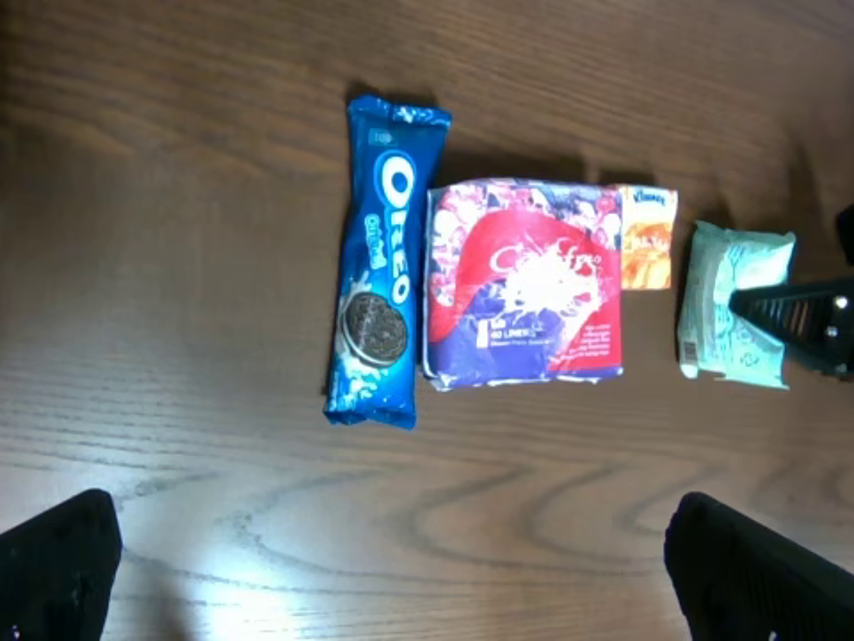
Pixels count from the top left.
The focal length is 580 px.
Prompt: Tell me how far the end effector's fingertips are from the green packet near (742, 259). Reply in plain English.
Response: Straight-line range from the fingertips to the green packet near (742, 259): 42.7 cm.

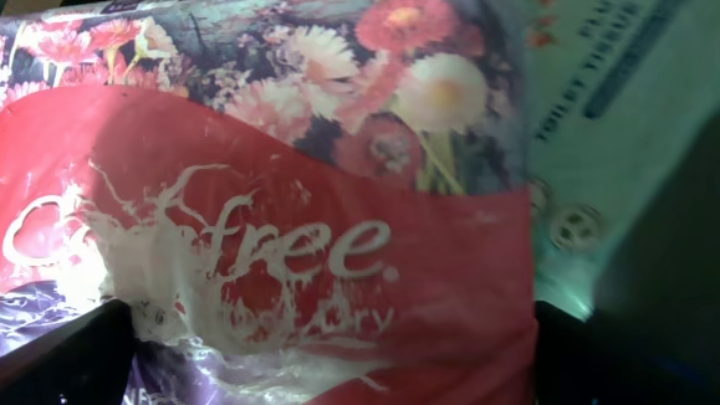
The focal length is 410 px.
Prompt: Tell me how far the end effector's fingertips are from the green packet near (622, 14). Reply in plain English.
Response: Straight-line range from the fingertips to the green packet near (622, 14): 10.9 cm.

